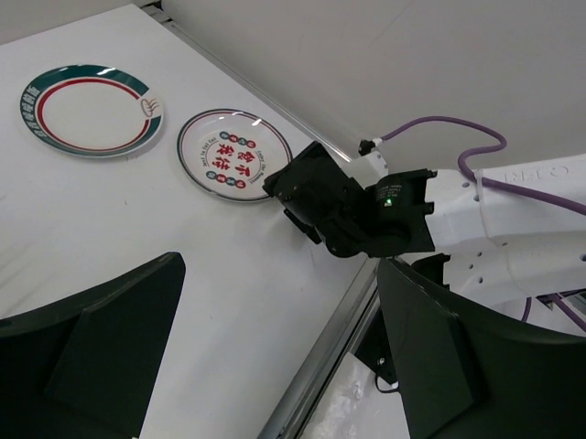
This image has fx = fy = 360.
which one is more distant the surface at column 515, row 144 or the surface at column 230, row 28
Answer:
The surface at column 230, row 28.
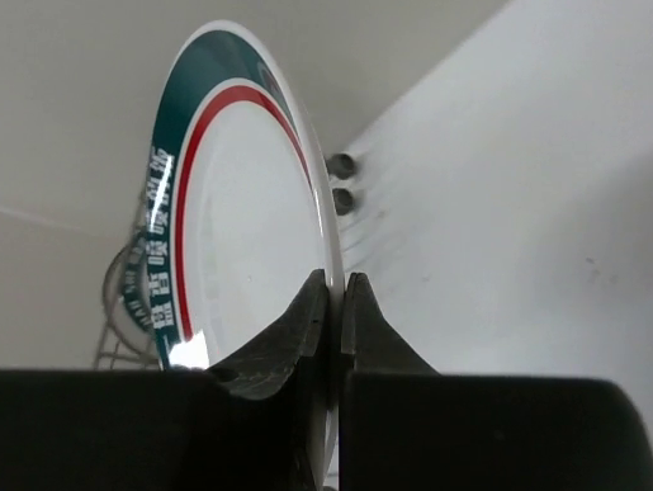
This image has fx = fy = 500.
which one is more distant the surface at column 535, row 325 or the surface at column 104, row 155
Answer:
The surface at column 104, row 155.
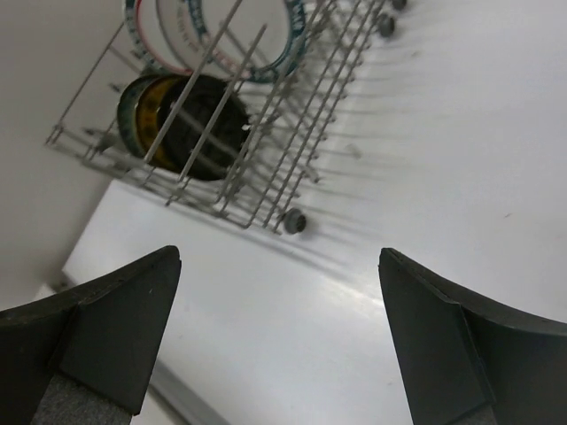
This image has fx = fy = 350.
which one is more distant the surface at column 281, row 376 or the surface at column 68, row 230
Answer:
The surface at column 68, row 230.
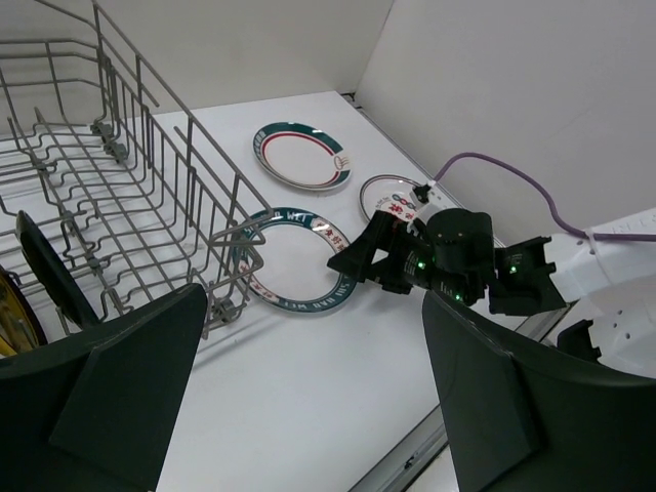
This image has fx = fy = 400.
which one is more distant the surface at column 494, row 325 or the surface at column 62, row 294
Answer:
The surface at column 62, row 294.
